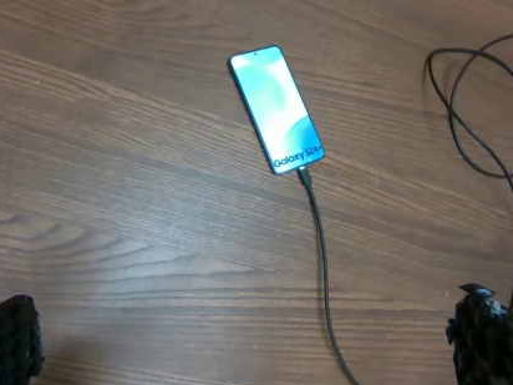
(1) I'd like the real length of the phone at [260, 67], please. (Unit: mm)
Solution: 155 mm
